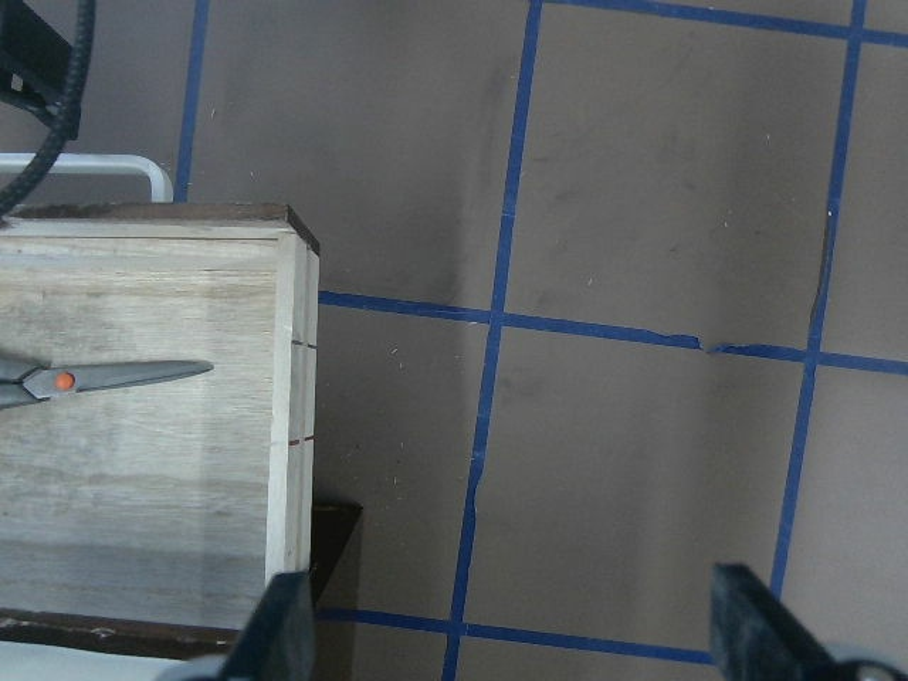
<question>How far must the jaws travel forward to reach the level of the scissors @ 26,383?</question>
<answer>8.4 in.</answer>
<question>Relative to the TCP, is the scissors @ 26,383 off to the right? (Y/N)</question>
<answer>N.</answer>
